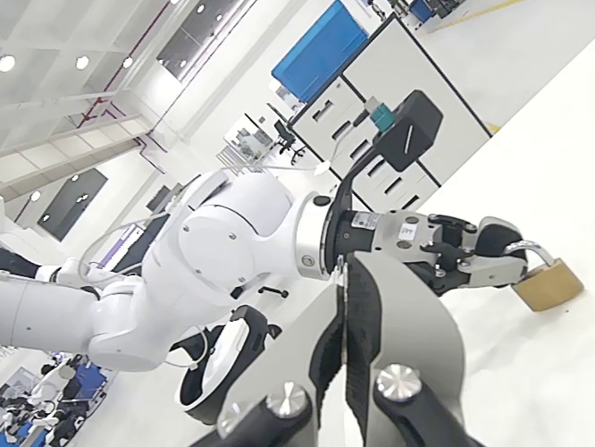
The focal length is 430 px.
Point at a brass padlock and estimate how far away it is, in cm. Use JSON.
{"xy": [548, 285], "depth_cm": 33.8}
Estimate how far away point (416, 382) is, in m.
0.086
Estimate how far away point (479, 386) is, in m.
0.353
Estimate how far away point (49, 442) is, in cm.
409.8
